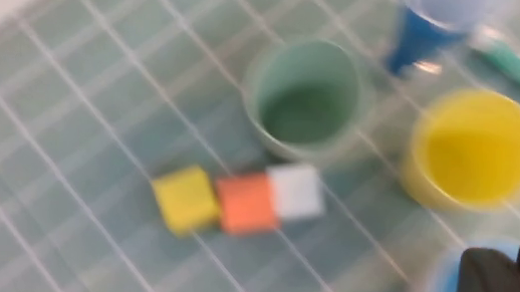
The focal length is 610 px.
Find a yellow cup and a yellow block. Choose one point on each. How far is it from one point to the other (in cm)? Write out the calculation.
Yellow cup: pixel (474, 157), depth ~ 44.7 cm
Yellow block: pixel (186, 198), depth ~ 41.6 cm
Offset in the image plane ~ 20.7 cm
Depth offset = 44.7 - 41.6 = 3.1 cm
Straight-line distance = sqrt(offset in the image plane**2 + depth offset**2) = sqrt(20.7**2 + 3.1**2) = 20.9 cm
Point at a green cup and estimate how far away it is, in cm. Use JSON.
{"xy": [306, 87], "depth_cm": 46.0}
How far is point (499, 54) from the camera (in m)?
0.48
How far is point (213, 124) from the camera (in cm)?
47.7
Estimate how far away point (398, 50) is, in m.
0.45
